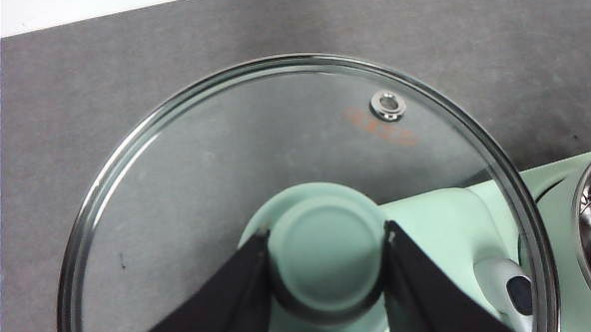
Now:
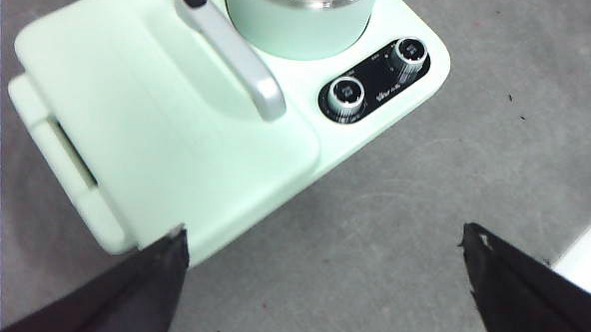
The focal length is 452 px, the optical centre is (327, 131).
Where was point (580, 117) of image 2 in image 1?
out of view
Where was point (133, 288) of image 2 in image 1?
on the gripper
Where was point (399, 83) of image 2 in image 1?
out of view
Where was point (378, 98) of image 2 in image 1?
out of view
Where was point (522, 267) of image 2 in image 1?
on the gripper
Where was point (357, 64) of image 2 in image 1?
out of view
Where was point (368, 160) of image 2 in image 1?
out of view
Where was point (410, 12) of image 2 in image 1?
out of view
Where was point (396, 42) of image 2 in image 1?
out of view
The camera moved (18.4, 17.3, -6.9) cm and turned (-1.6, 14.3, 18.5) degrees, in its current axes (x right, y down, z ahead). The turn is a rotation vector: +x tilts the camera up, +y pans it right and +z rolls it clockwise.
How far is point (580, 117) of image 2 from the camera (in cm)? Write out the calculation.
Same point in image 1: out of view, so can't triangulate
Depth ≈ 53.2 cm
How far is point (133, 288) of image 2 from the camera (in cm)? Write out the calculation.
Same point in image 1: it moves with the camera, so can't triangulate
Depth ≈ 9.3 cm
